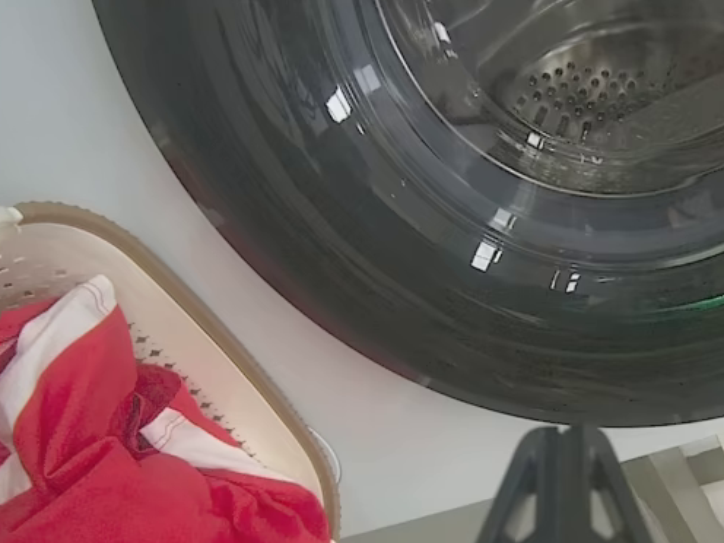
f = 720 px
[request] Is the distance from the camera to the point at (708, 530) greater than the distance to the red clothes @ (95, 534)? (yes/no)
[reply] Yes
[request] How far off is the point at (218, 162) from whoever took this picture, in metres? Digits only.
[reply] 0.438
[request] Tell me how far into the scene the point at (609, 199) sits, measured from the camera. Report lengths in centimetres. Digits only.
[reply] 44.0
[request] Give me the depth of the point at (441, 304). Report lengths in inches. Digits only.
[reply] 17.5
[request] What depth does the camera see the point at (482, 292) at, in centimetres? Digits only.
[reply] 43.8
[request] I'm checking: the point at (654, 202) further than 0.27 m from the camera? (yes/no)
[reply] Yes
